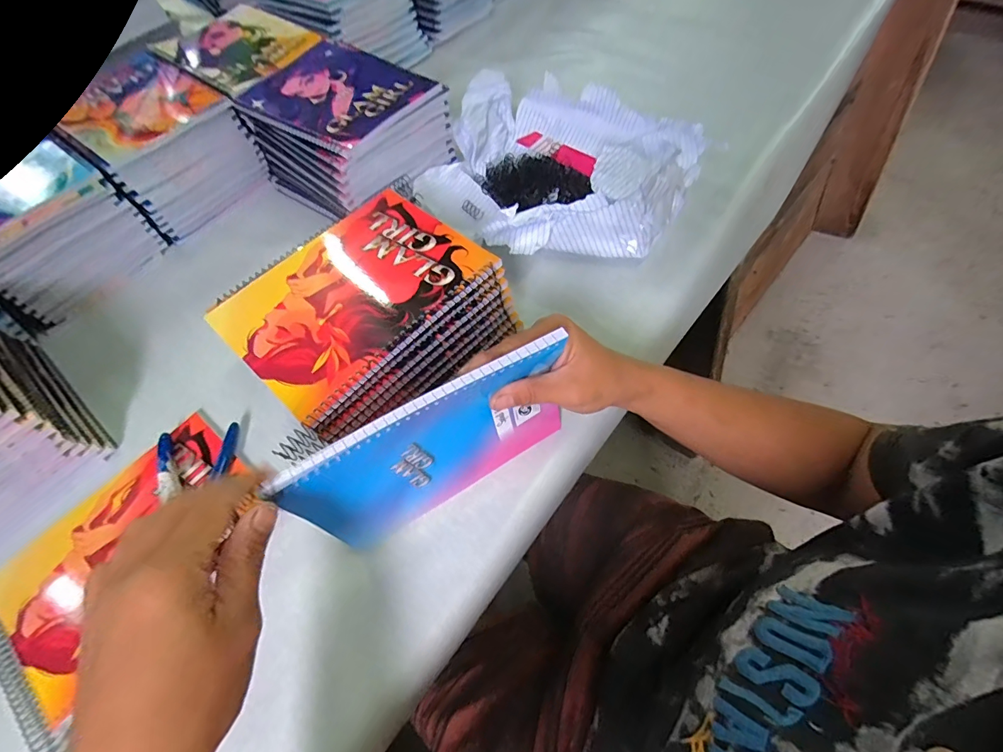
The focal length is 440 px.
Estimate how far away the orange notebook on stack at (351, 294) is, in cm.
36.2
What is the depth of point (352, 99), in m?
0.493
